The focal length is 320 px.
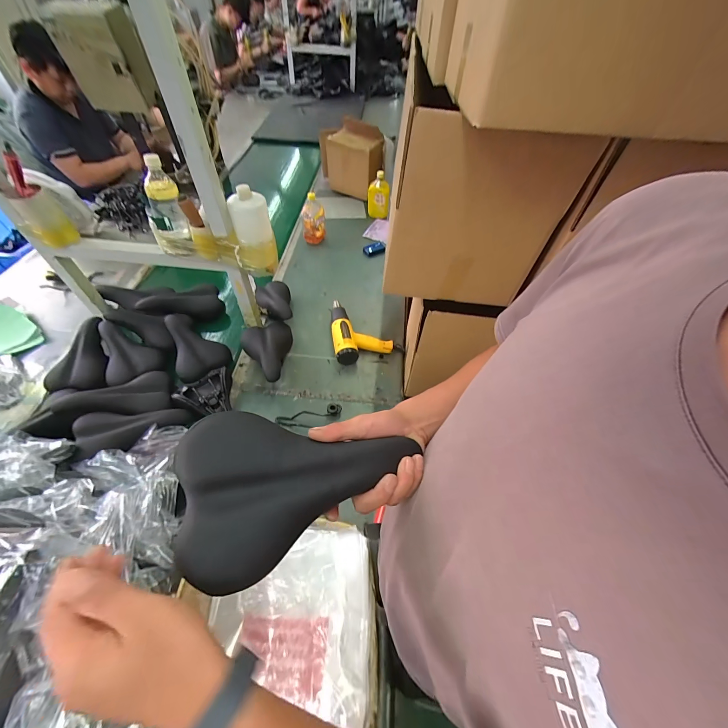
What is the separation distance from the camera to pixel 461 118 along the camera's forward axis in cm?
48.7

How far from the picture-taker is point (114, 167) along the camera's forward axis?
185.5 centimetres

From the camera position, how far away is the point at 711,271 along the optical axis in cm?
16.6

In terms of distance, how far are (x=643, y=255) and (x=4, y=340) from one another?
160.4 cm

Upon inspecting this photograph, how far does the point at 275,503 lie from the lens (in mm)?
300

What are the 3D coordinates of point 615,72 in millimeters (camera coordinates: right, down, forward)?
(280, -325, 352)

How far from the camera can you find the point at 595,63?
1.138ft

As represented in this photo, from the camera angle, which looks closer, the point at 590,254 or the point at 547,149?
the point at 590,254

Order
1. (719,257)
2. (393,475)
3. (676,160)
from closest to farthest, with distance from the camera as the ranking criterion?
1. (719,257)
2. (393,475)
3. (676,160)

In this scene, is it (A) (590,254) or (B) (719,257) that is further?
(A) (590,254)

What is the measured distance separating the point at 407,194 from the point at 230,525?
0.566 metres

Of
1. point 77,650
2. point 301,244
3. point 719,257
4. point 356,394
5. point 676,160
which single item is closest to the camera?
point 719,257

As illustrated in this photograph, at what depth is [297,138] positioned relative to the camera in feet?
7.780

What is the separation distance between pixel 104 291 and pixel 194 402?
0.610m

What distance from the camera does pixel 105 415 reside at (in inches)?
31.74

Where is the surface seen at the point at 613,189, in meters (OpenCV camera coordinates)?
(0.407, -0.284, 0.514)

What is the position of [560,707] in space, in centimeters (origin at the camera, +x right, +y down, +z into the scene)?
(9.7, 17.0, 15.6)

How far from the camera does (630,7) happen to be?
1.033 feet

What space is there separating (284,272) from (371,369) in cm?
61.5

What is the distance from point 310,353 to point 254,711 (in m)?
0.893

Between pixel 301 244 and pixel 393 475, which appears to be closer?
pixel 393 475

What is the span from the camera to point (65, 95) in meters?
1.664

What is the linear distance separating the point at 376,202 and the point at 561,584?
5.291 feet
